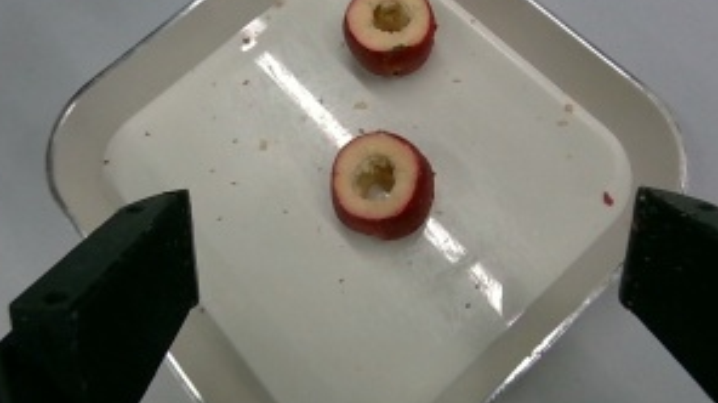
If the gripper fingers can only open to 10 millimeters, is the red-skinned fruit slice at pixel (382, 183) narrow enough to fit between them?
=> No.
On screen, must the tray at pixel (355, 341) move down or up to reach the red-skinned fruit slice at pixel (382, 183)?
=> up
